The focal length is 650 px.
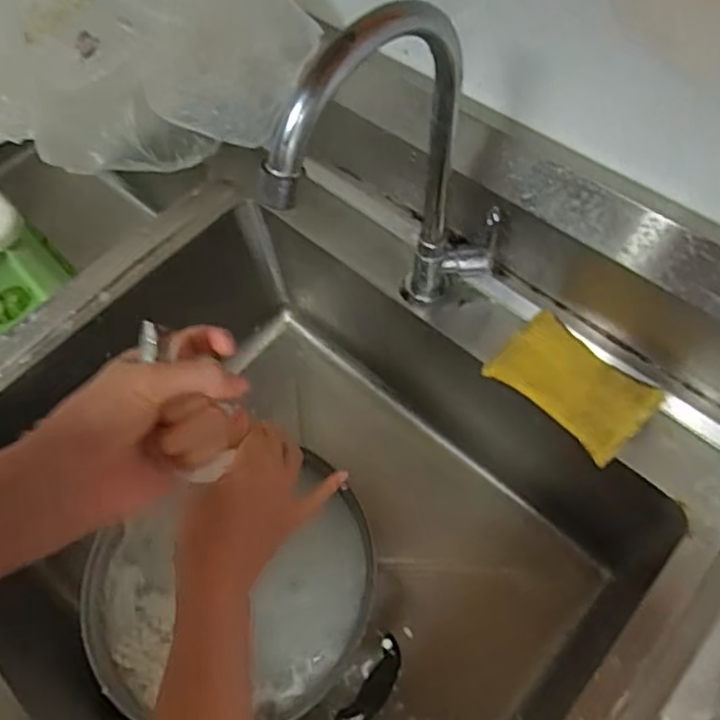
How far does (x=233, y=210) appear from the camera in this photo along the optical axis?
24.94 inches

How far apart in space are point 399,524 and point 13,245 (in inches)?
23.81

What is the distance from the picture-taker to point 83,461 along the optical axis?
11.55 inches

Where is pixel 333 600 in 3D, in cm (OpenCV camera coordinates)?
(-2.4, 21.9, 61.0)

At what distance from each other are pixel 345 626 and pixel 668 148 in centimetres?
48.2

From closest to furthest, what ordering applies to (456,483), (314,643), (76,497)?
(76,497) → (314,643) → (456,483)

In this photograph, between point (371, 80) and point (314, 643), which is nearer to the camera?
point (371, 80)

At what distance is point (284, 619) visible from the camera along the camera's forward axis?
1.995 ft

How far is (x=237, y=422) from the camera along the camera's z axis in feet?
1.372

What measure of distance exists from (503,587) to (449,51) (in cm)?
51.6

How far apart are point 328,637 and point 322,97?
0.480m

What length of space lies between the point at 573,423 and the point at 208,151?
41.4 cm

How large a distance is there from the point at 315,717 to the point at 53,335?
430 mm

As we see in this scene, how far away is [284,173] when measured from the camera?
0.311 metres

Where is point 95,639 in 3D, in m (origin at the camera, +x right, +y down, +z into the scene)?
(-0.235, 0.247, 0.600)

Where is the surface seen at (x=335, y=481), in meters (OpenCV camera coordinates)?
(-0.018, 0.089, 0.490)

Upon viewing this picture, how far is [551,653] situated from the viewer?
0.621 m

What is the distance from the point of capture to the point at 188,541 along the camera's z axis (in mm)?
381

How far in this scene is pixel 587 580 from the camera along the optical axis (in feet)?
2.113

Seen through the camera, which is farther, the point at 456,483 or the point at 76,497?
the point at 456,483

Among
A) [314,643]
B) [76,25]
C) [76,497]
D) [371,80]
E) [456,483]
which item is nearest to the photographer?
[76,497]

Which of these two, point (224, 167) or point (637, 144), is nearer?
point (637, 144)

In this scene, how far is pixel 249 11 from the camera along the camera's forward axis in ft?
1.519
